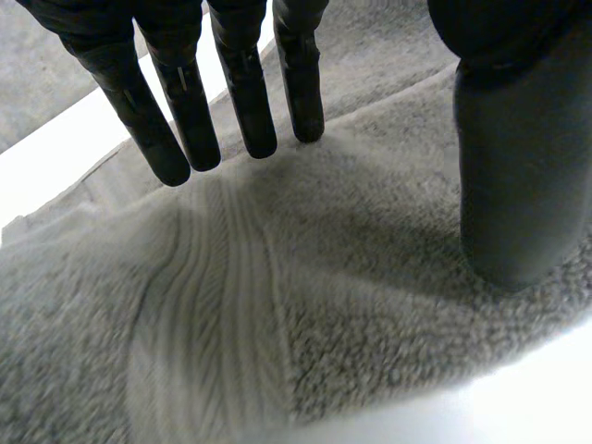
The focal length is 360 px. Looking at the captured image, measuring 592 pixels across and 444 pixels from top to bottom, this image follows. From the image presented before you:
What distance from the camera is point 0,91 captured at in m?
0.463

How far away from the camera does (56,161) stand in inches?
16.16

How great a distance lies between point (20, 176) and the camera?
0.409 meters

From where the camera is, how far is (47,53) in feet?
1.628

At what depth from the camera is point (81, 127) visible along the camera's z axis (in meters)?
0.461

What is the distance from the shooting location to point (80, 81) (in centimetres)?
53.5

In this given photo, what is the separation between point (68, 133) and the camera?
1.504 ft

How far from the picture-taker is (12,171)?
16.66 inches

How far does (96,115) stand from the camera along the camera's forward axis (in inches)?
18.69
